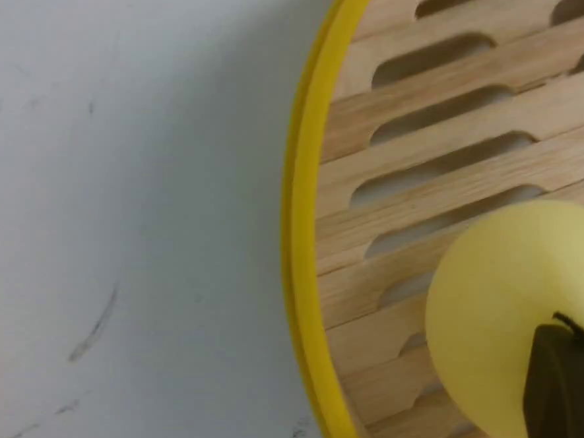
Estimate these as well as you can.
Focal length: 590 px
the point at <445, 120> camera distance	15.8 centimetres.
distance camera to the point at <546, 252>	12.5 centimetres.
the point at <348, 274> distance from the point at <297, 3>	8.7 centimetres.
